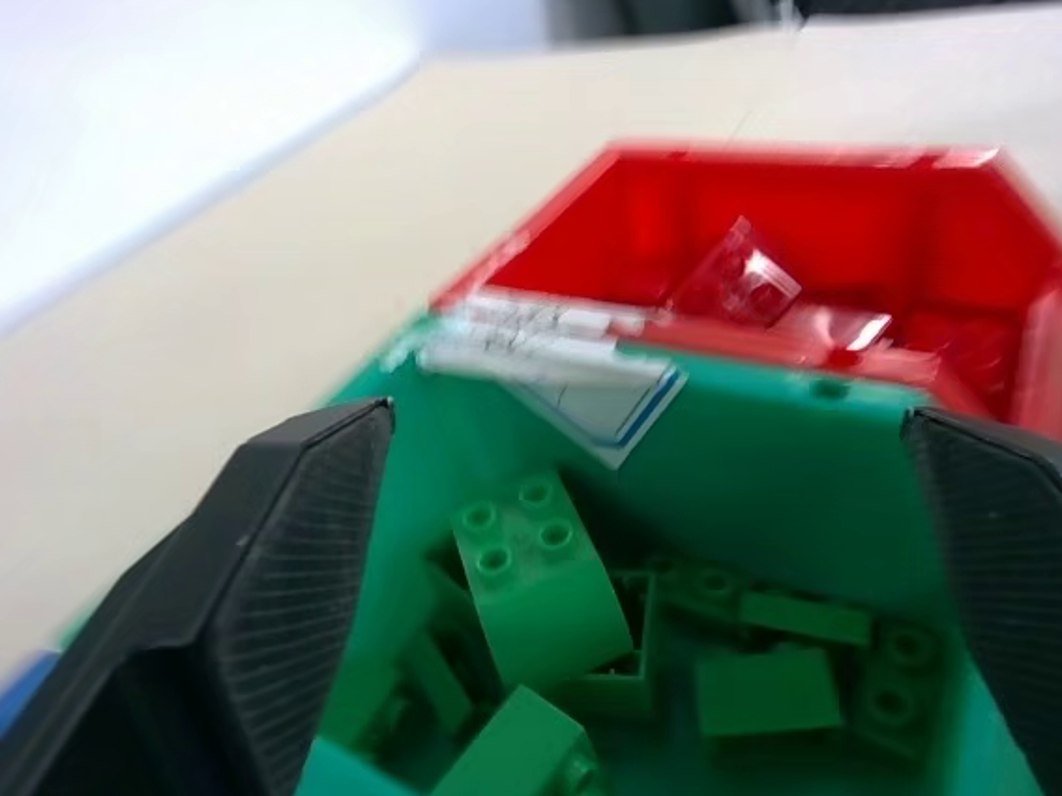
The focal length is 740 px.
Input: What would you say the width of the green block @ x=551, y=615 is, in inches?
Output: 1.3 in
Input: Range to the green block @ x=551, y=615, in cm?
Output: 18.7 cm
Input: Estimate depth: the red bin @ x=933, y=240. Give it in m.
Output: 0.252 m
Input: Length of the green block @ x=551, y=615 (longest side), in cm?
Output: 5.4 cm
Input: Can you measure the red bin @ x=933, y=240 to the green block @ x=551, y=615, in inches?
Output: 7.1 in
